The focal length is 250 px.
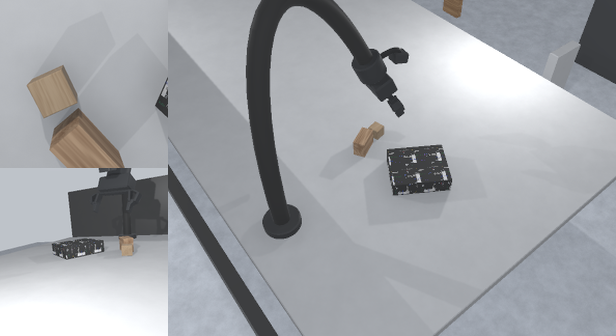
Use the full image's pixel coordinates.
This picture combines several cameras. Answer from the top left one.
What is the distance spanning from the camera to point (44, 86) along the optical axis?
215 millimetres

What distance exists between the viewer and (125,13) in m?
0.237

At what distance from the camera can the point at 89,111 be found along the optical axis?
0.837ft

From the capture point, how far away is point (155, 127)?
261 mm

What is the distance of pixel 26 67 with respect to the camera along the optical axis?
24.4cm

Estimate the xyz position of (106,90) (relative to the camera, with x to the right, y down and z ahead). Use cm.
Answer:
(2.3, 0.6, 25.1)

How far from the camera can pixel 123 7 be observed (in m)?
0.236

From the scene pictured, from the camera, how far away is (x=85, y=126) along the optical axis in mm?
223

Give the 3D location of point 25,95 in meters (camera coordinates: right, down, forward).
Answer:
(-0.057, 0.011, 0.250)

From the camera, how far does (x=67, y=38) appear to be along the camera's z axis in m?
0.240

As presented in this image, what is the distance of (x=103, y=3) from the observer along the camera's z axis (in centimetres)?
23.4
